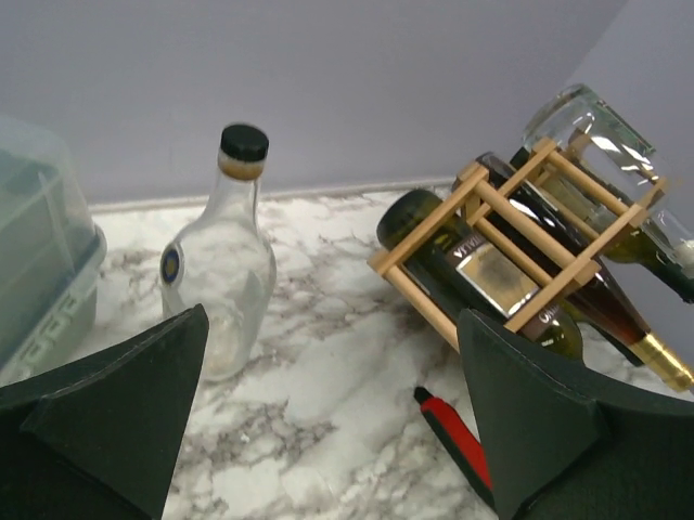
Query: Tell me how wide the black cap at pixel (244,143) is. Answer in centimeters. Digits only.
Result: 2.8
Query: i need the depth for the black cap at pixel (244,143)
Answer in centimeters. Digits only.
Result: 25.1
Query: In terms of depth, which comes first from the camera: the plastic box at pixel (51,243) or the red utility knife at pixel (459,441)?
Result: plastic box
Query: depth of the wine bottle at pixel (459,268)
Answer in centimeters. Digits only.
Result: 36.9
